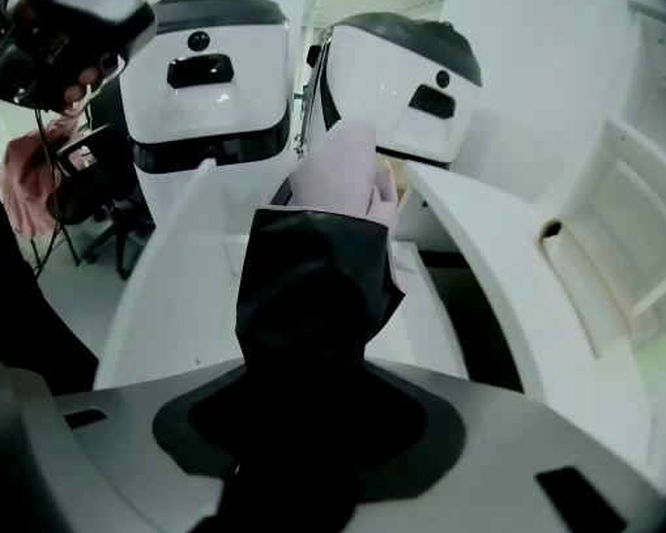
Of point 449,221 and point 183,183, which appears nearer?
point 449,221

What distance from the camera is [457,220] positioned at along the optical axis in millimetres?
183

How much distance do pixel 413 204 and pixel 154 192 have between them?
2.491ft

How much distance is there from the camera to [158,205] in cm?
51.4

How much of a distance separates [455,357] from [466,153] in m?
0.941

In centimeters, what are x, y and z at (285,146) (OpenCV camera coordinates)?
(-15.9, -42.1, 60.9)

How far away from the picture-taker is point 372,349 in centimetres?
27.2

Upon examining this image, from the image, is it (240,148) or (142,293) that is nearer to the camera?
(142,293)

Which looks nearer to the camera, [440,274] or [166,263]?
[166,263]

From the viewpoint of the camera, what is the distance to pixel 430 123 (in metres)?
0.543

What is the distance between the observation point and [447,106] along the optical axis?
49.4cm

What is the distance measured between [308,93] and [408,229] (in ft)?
2.440

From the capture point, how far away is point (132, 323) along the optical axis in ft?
0.268

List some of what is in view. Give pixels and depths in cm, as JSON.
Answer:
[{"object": "umbrella", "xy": [311, 302], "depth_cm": 7.8}]

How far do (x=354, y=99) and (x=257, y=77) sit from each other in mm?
294

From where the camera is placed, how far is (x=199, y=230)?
0.177m

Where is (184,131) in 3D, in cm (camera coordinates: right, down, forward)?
(-41.2, -38.9, 39.5)

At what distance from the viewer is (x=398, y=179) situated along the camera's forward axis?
41.4cm
